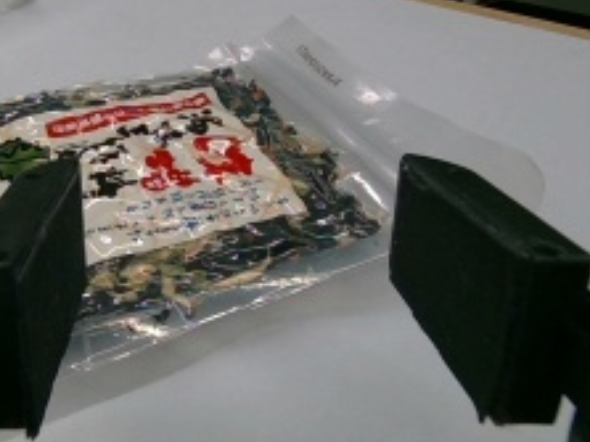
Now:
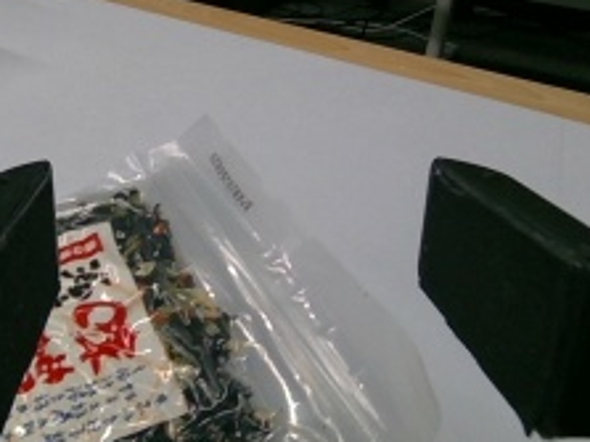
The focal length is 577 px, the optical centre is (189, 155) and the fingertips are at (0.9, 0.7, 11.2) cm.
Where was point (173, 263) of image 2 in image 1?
[275, 117]
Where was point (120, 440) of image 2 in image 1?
[250, 224]
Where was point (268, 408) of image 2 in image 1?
[376, 210]
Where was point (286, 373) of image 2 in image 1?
[387, 189]
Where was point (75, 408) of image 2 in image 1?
[207, 203]
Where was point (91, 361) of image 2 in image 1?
[214, 175]
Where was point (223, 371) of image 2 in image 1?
[334, 186]
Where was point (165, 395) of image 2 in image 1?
[286, 198]
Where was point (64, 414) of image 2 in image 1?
[198, 205]
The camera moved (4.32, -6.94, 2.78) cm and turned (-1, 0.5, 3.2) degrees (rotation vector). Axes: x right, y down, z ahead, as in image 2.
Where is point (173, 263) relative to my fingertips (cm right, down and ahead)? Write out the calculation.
Same point in image 1: (275, 117)
Lens distortion: small
With the camera's turn undone = (275, 117) rotated by (1, -0.5, -3.2) degrees = (267, 102)
Shift in y = 102 - 263 = -161 px
Pixels from centre = 102 - 155 = -53 px
Depth = (focal length * move down - pixels from centre * move ahead) / shift = (577 * (-6.94) - (-53) * 2.78) / (-161) = (-4004.38 - (-147.34)) / (-161) = -3857.04 / (-161) = 24.0 cm
Right of the camera = (x - centre x) * depth / focal length = (173 - 189) * 24.0 / 577 = -0.7 cm
Down from the camera = (y - centre y) * depth / focal length = (263 - 155) * 24.0 / 577 = 4.5 cm
From the fingertips = (right, down, depth) - fingertips = (-0.7, 4.5, 24.0) - (0.9, 0.7, 11.2) = (-1.6, 3.8, 12.8) cm
If I closed now, would that point be between the fingertips? no
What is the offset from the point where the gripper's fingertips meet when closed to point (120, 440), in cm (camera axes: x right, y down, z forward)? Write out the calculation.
Same point in image 1: (250, 224)
Lens distortion: small
With the camera's turn undone = (250, 224) rotated by (1, -0.5, -3.2) degrees = (248, 210)
Shift in y = 210 - 440 = -230 px
Pixels from centre = 210 - 155 = 55 px
Depth = (focal length * move down - pixels from centre * move ahead) / shift = (577 * (-6.94) - 55 * 2.78) / (-230) = (-4004.38 - 152.9) / (-230) = -4157.28 / (-230) = 18.1 cm
Right of the camera = (x - centre x) * depth / focal length = (120 - 189) * 18.1 / 577 = -2.2 cm
Down from the camera = (y - centre y) * depth / focal length = (440 - 155) * 18.1 / 577 = 8.9 cm
From the fingertips = (right, down, depth) - fingertips = (-2.2, 8.9, 18.1) - (0.9, 0.7, 11.2) = (-3.1, 8.2, 6.9) cm
If I closed now, would that point be between the fingertips? no
